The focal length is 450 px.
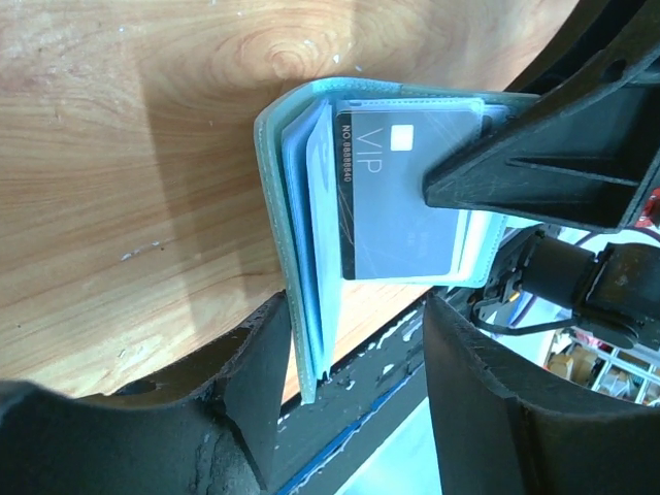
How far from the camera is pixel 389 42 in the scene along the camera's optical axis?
19.4cm

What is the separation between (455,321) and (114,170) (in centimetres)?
10.4

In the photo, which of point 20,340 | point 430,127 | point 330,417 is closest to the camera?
point 20,340

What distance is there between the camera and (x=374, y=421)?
1.082ft

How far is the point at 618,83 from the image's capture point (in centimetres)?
13.5

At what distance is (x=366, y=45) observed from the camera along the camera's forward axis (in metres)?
0.185

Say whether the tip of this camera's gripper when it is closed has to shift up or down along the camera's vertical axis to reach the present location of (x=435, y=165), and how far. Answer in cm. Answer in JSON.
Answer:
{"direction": "up", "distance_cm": 5.3}

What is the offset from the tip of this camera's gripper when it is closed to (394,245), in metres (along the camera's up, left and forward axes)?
(0.020, -0.020, 0.053)

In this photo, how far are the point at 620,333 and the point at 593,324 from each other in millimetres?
23

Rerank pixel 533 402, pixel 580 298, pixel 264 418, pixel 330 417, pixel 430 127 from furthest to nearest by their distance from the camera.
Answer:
1. pixel 580 298
2. pixel 330 417
3. pixel 430 127
4. pixel 264 418
5. pixel 533 402

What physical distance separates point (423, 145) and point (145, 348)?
5.06 inches

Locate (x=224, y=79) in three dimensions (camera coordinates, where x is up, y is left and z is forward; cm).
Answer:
(5.3, 3.3, 14.5)

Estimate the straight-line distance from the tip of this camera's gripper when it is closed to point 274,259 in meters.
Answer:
0.056

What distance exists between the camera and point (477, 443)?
3.10 inches

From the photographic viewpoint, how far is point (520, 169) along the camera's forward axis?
16.8cm

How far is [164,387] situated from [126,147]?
0.266 ft

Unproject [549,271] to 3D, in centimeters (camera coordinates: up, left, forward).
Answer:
(-2.4, -21.3, 41.7)

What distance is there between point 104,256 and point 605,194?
0.585 ft

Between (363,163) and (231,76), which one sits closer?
(231,76)

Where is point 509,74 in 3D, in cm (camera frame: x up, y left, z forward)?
(11.6, -12.1, 29.1)

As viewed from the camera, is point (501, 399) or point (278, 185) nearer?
point (501, 399)

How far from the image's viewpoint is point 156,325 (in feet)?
0.526

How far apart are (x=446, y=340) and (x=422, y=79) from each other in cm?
15.8

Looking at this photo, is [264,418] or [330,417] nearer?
[264,418]

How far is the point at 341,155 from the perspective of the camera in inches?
7.01

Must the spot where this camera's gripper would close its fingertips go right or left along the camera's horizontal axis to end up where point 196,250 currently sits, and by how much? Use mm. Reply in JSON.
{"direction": "left", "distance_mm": 56}

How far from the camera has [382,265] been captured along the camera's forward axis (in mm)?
207
